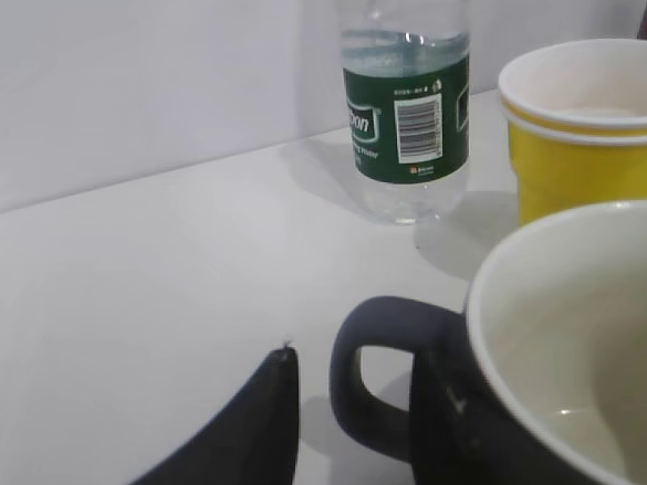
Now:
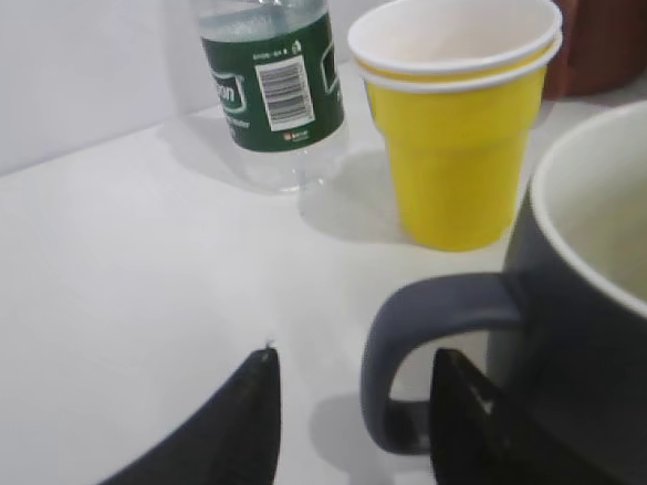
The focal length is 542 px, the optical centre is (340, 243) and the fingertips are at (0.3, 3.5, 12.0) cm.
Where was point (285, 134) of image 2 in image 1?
[412, 167]
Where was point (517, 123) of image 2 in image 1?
out of view
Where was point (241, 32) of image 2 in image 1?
[384, 67]
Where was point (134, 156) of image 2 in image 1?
[257, 173]
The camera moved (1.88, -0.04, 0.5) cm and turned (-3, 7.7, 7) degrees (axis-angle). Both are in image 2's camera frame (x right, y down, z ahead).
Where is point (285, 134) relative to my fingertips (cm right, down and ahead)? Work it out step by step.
In image 1: (412, 167)
Lens distortion: small
With the camera's turn undone = (412, 167) rotated by (3, -7.7, -7) degrees = (328, 135)
Shift in x = 328 - 285 = 43 px
Pixels from centre = 328 - 340 = -12 px
Depth = (focal length × move right - pixels from centre × move ahead) / shift = (542 × 1.88 - (-12) × 0.5) / 43 = (1018.96 - (-6)) / 43 = 1024.96 / 43 = 23.8 cm
Right of the camera = (x - centre x) × depth / focal length = (285 - 340) × 23.8 / 542 = -2.4 cm
Down from the camera = (y - centre y) × depth / focal length = (134 - 243) × 23.8 / 542 = -4.8 cm
Offset = (right, down, depth) - fingertips = (-2.4, -4.8, 23.8) - (0.3, 3.5, 12.0) = (-2.7, -8.3, 11.8) cm
Would closing now pinch that exact spot? no
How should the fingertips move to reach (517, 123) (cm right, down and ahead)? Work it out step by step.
In image 1: out of view, so can't triangulate
Depth ≈ 18.4 cm
Right of the camera = (x - centre x) × depth / focal length = (517 - 340) × 18.4 / 542 = 6.0 cm
Down from the camera = (y - centre y) × depth / focal length = (123 - 243) × 18.4 / 542 = -4.1 cm
Offset = (right, down, depth) - fingertips = (6.0, -4.1, 18.4) - (0.3, 3.5, 12.0) = (5.7, -7.6, 6.4) cm
Would closing now pinch that exact spot? no
